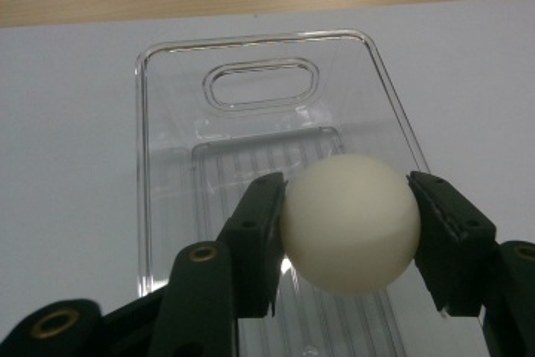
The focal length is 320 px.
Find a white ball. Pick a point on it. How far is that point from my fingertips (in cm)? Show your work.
Where the fingertips would meet: at (342, 200), depth ≈ 11.4 cm
White ball: at (351, 214), depth ≈ 8.3 cm
Ahead = object depth - fingertip depth = 8.3 - 11.4 = -3.1 cm
Right of the fingertips ≈ 0.0 cm
Down from the fingertips ≈ 0.2 cm
Distance = √(ahead² + right² + down²) = √((-3.1)² + 0.0² + 0.2²) = 3.1 cm
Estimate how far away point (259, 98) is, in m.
0.182
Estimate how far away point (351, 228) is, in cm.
8.2
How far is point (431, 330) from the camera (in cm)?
16.5
